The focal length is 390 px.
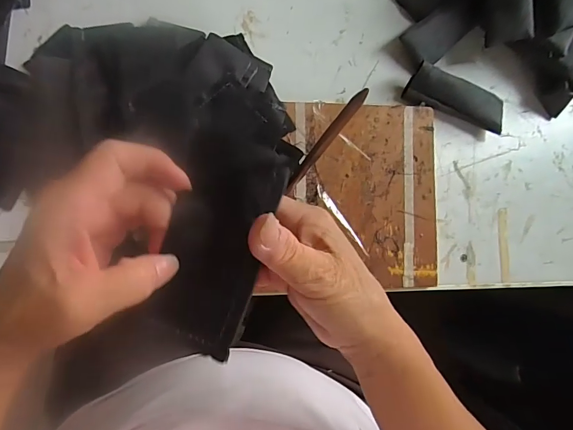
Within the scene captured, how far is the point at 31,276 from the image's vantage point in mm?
172

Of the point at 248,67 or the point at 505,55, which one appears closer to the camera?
the point at 248,67

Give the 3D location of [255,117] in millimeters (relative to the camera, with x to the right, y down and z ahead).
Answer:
(-27, -85, 343)

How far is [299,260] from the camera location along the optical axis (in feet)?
0.676

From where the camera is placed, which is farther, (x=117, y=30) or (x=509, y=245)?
(x=509, y=245)

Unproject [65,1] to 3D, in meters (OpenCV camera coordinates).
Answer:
(-0.204, -0.196, 0.357)

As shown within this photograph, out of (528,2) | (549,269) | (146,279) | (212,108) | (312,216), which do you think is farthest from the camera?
(549,269)

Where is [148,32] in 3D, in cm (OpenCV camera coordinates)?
(-12.7, -16.7, 35.7)

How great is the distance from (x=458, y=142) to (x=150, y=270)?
0.343 metres

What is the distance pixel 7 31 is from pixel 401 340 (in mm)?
407

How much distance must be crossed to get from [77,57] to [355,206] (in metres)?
0.287

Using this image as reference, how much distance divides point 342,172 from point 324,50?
0.126m

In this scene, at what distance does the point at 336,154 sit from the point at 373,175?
0.041 m

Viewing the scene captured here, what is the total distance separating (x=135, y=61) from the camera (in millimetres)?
341

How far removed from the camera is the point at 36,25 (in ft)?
1.163

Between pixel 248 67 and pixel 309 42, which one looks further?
pixel 309 42

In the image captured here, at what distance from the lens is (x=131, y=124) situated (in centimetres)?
32.9

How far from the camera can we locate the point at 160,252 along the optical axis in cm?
20.3

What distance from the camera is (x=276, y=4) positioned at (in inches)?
15.41

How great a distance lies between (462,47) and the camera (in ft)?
1.368

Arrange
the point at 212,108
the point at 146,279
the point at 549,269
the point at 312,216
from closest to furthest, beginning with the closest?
the point at 146,279
the point at 312,216
the point at 212,108
the point at 549,269

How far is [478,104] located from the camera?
39.1 centimetres

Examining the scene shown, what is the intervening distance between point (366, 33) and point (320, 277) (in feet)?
0.981
